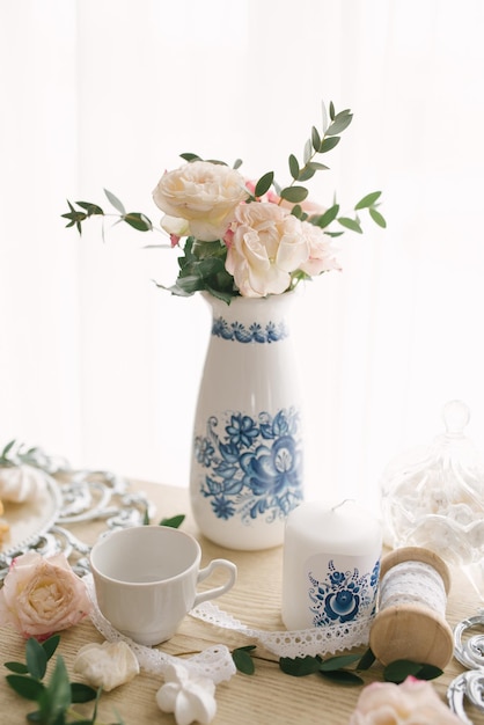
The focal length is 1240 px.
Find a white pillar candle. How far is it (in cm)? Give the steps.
Pixel: (330, 565)
Edge pixels: (323, 625), (339, 502)
Size in pixels = √((339 − 323)² + (625 − 502)²) = 124 px
Real size ≈ 9.1 cm
Distance = focal length × real size ÷ size in pixels = 1240 × 9.1 ÷ 124 = 91.0 cm
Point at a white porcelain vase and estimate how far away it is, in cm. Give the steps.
Pixel: (248, 425)
Edge pixels: (241, 548), (255, 300)
Size in pixels = √((255 − 241)² + (548 − 300)²) = 248 px
Real size ≈ 20.5 cm
Distance = focal length × real size ÷ size in pixels = 1240 × 20.5 ÷ 248 = 102.5 cm
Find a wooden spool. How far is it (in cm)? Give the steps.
Pixel: (412, 620)
Edge pixels: (412, 660), (413, 547)
Size in pixels = √((413 − 412)² + (660 − 547)²) = 113 px
Real size ≈ 8.0 cm
Distance = focal length × real size ÷ size in pixels = 1240 × 8.0 ÷ 113 = 87.8 cm
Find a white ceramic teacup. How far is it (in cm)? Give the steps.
Pixel: (152, 580)
Edge pixels: (94, 584), (235, 573)
Size in pixels = √((235 − 94)² + (584 − 573)²) = 141 px
Real size ≈ 10.4 cm
Distance = focal length × real size ÷ size in pixels = 1240 × 10.4 ÷ 141 = 91.5 cm
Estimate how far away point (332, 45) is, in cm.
124.8
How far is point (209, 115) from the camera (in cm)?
134.7
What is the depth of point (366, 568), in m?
0.904
